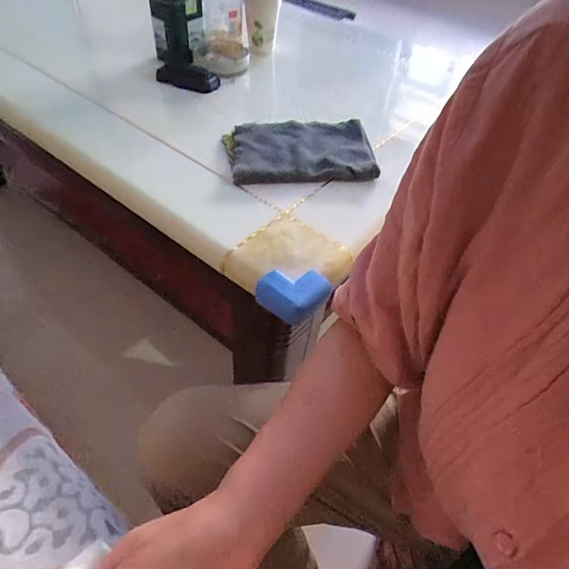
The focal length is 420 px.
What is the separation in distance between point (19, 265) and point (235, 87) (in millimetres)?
961

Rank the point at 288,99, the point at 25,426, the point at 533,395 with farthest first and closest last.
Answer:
the point at 288,99 → the point at 25,426 → the point at 533,395

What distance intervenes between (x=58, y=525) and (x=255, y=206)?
15.70 inches

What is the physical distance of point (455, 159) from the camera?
22.4 cm

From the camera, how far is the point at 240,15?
2.638 ft

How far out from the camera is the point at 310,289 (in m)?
0.45

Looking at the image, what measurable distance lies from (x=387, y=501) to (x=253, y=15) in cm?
88.3

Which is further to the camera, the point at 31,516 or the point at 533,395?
the point at 31,516

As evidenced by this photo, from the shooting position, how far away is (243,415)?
42.0 cm

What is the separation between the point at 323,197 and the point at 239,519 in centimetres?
39.9

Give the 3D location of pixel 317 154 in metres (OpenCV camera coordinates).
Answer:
(0.048, -0.191, 0.612)

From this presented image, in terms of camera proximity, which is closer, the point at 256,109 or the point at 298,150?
the point at 298,150

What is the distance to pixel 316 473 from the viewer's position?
1.122 feet

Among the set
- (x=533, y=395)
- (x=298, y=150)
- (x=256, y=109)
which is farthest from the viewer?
(x=256, y=109)

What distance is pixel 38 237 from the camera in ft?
4.19

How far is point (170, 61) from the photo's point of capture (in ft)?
2.79

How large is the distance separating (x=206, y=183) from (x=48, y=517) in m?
0.70

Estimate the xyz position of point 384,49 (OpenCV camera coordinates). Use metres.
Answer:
(0.472, -1.105, 1.966)

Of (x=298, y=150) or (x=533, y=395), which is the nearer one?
(x=533, y=395)

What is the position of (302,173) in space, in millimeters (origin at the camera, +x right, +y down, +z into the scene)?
(25, -156, 583)

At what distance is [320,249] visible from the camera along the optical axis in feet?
1.65

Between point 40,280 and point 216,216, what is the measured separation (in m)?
1.09

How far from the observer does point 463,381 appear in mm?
266
